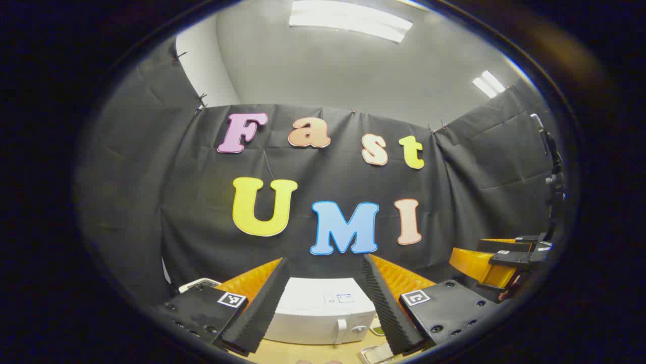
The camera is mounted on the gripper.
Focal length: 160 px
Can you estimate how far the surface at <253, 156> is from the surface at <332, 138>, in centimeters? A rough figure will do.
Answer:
Approximately 50 centimeters
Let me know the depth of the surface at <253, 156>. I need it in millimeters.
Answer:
Approximately 874 millimeters
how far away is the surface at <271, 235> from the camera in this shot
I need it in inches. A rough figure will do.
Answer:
Approximately 30 inches
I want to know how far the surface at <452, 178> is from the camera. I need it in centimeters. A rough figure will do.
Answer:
Approximately 90 centimeters
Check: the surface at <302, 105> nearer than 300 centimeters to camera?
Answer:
Yep
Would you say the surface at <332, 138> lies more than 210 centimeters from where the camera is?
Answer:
Nope
